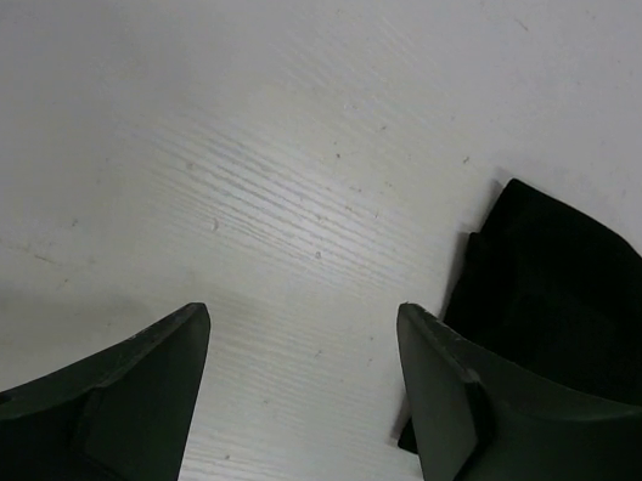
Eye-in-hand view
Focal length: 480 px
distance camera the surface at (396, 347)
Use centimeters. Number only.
23.8
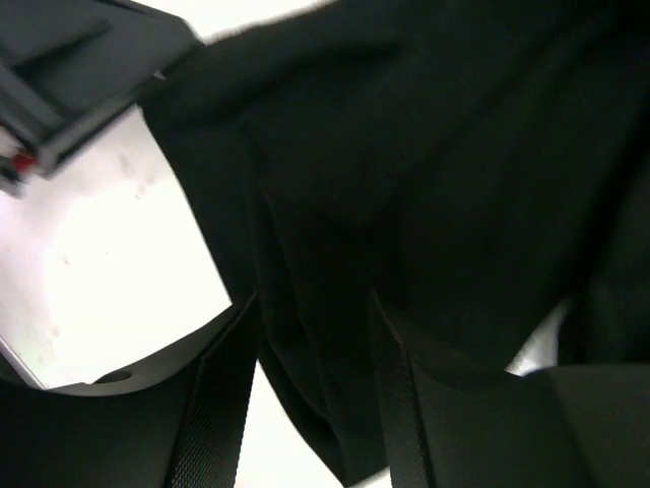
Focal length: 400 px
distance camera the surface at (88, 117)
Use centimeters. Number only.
13.9
